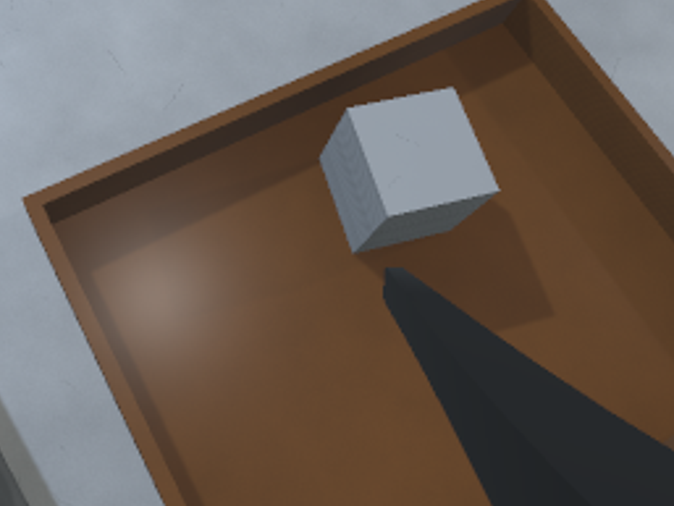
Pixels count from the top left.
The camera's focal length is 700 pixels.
How far away does the spot at pixel 313,363 sit from the point where this was shot? Give it in cm. Format: JSON
=> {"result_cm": 23.8}
Of the spot at pixel 517,239 and the spot at pixel 106,305, which is a longer way from the camera? Format: JSON
=> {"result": "spot at pixel 517,239"}
Depth of the tray seen at 329,376 from the viewer? Give it in cm. Format: JSON
=> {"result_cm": 23.8}
how far away is the spot at pixel 368,418 from the camera in this shot
Give it in cm. Format: JSON
=> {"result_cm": 23.7}
How far into the scene is the spot at pixel 350,483, counting from the camera? Give it in cm. Format: JSON
=> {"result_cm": 23.0}
Give the depth of the spot at pixel 163,279 relative to the camera. Give it in cm. Format: JSON
=> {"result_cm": 23.2}
